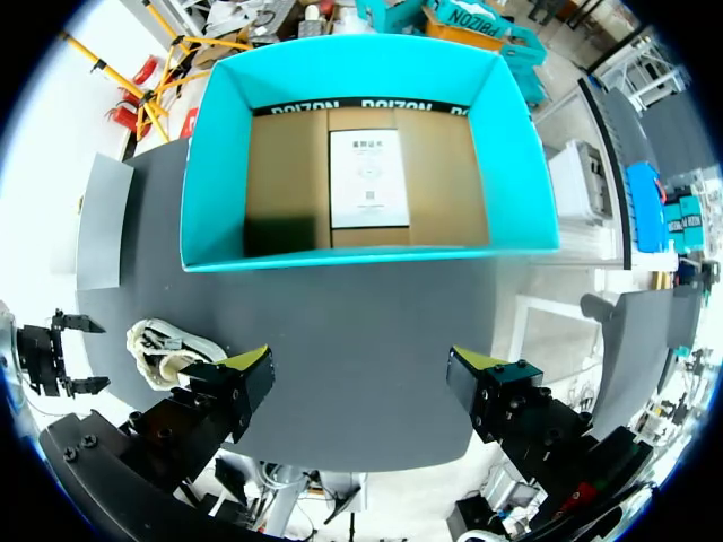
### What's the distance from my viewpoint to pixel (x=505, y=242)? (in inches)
That's 12.0 inches.

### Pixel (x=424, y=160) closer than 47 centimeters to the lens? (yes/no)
yes

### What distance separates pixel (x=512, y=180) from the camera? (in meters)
0.263 meters or so.

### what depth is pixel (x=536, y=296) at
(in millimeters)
476 millimeters or so.

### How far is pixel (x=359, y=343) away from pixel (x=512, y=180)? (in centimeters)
Best guess: 32.5 centimeters.

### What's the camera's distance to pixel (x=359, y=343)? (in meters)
About 0.350 meters.

